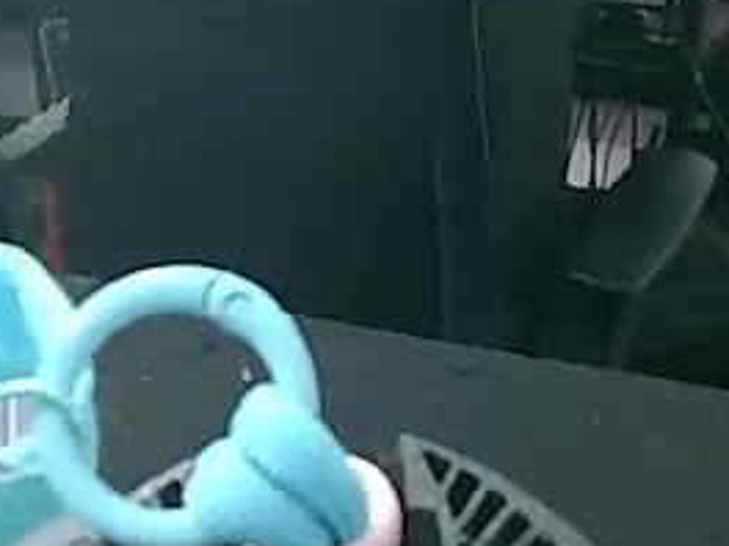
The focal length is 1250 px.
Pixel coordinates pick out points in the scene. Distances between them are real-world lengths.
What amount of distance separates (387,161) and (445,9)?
99mm

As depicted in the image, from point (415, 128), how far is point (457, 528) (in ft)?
1.915

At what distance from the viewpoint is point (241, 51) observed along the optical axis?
69.3 cm

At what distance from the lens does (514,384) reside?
45.3cm

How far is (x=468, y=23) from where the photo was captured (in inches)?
25.60

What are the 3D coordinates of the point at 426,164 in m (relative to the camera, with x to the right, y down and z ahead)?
(0.035, -0.061, 0.699)

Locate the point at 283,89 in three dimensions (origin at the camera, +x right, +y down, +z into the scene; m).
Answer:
(-0.045, -0.103, 0.699)

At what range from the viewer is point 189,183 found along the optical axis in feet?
2.475

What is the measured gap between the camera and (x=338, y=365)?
1.541 feet

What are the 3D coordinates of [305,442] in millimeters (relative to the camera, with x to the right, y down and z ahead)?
(-6, 16, 117)

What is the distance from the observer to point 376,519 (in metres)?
0.124

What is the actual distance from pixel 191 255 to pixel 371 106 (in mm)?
162

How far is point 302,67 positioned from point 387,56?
0.165ft

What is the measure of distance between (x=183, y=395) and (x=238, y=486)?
348mm

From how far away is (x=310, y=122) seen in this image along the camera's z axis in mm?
706

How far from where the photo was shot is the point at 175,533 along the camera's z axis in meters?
0.115

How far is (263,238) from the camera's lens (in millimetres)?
757

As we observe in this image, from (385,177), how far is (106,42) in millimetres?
179
